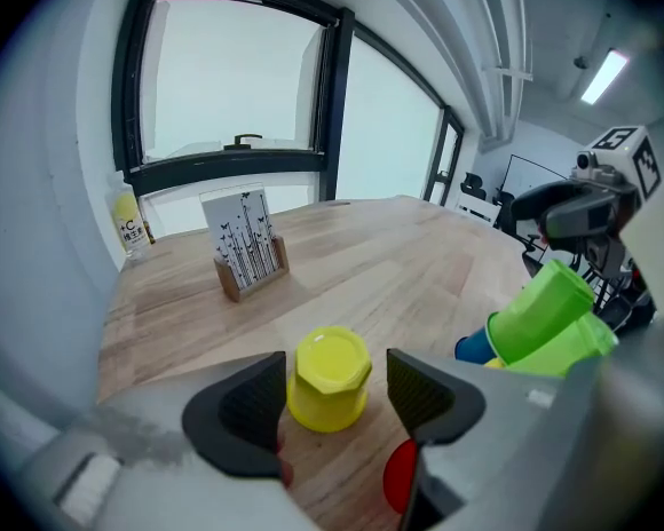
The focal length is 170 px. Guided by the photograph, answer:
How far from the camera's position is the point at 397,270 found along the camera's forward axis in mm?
316

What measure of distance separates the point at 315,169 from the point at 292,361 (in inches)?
35.78

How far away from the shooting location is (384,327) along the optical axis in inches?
8.21

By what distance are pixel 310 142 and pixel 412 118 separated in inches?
42.53

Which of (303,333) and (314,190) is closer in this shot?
(303,333)

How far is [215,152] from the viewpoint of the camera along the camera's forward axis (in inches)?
20.90

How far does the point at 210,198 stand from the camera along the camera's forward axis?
6.73 inches

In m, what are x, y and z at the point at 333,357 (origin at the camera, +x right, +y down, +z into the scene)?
(0.001, 0.061, 0.106)

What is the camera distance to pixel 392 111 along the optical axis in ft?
3.184

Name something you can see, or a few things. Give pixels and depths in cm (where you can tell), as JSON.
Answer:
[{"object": "red cup", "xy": [401, 477]}, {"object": "yellow cup", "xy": [329, 379], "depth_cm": 9.8}]

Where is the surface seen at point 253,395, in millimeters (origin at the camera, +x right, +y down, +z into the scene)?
(-40, 67, 72)

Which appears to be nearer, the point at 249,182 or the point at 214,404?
the point at 214,404

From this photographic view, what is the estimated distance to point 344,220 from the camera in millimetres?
510

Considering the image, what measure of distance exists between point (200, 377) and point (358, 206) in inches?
27.05

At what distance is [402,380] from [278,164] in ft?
2.849

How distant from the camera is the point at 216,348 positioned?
162mm

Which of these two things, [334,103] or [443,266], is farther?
[334,103]

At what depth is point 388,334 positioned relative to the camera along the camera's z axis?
200mm
